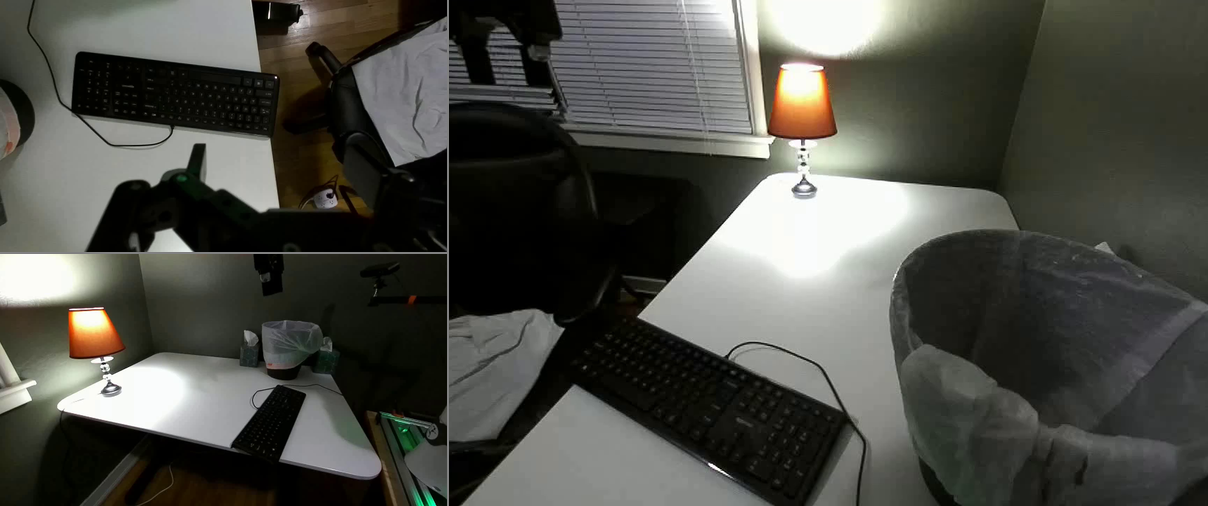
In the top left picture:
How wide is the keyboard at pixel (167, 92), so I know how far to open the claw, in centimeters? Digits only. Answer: 13.2
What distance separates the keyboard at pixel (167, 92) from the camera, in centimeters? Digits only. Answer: 54.9
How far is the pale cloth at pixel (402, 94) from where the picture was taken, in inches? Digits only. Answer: 30.3
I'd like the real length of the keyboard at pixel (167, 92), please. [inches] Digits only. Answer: 17.4
